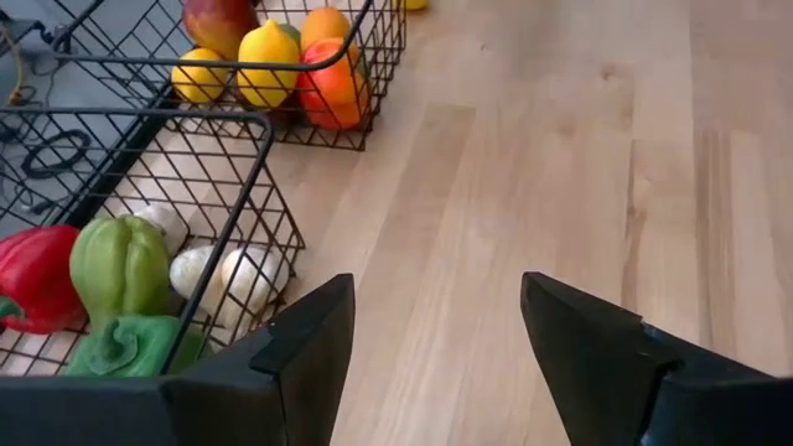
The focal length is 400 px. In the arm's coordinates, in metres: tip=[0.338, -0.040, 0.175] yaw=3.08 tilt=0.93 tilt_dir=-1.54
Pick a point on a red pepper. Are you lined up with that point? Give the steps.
Red pepper: at (40, 301)
Where the gripper would land if lowered vertically: (449, 408)
Offset right in the image ≈ -0.301 m
Offset up in the image ≈ 0.072 m
Image right, in the arm's axes = (cos(yaw), sin(yaw)) = (cos(3.08), sin(3.08)) = (-0.998, 0.062)
Image up, in the arm's axes = (-sin(yaw), cos(yaw)) = (-0.062, -0.998)
Move = offset right × image right + offset up × image up = -0.301 × (-0.998, 0.062) + 0.072 × (-0.062, -0.998) = (0.296, -0.091) m
Target = tip + move = (0.338, -0.040) + (0.296, -0.091) = (0.634, -0.131) m
Length of the move = √(0.296² + (-0.091)²) = 0.310 m
Lined up (within 0.02 m)? 0.310 ≥ 0.02, so no
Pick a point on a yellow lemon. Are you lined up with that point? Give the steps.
Yellow lemon: at (200, 81)
Where the gripper would land if lowered vertically: (449, 408)
Offset right in the image ≈ -0.245 m
Offset up in the image ≈ 0.322 m
Image right, in the arm's axes = (cos(yaw), sin(yaw)) = (cos(3.08), sin(3.08)) = (-0.998, 0.062)
Image up, in the arm's axes = (-sin(yaw), cos(yaw)) = (-0.062, -0.998)
Move = offset right × image right + offset up × image up = -0.245 × (-0.998, 0.062) + 0.322 × (-0.062, -0.998) = (0.225, -0.337) m
Target = tip + move = (0.338, -0.040) + (0.225, -0.337) = (0.563, -0.377) m
Length of the move = √(0.225² + (-0.337)²) = 0.405 m
Lined up (within 0.02 m)? 0.405 ≥ 0.02, so no
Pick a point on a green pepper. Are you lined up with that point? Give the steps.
Green pepper: at (119, 253)
Where the gripper would land if lowered vertically: (449, 408)
Offset right in the image ≈ -0.221 m
Offset up in the image ≈ 0.092 m
Image right, in the arm's axes = (cos(yaw), sin(yaw)) = (cos(3.08), sin(3.08)) = (-0.998, 0.062)
Image up, in the arm's axes = (-sin(yaw), cos(yaw)) = (-0.062, -0.998)
Move = offset right × image right + offset up × image up = -0.221 × (-0.998, 0.062) + 0.092 × (-0.062, -0.998) = (0.215, -0.106) m
Target = tip + move = (0.338, -0.040) + (0.215, -0.106) = (0.553, -0.146) m
Length of the move = √(0.215² + (-0.106)²) = 0.240 m
Lined up (within 0.02 m)? 0.240 ≥ 0.02, so no
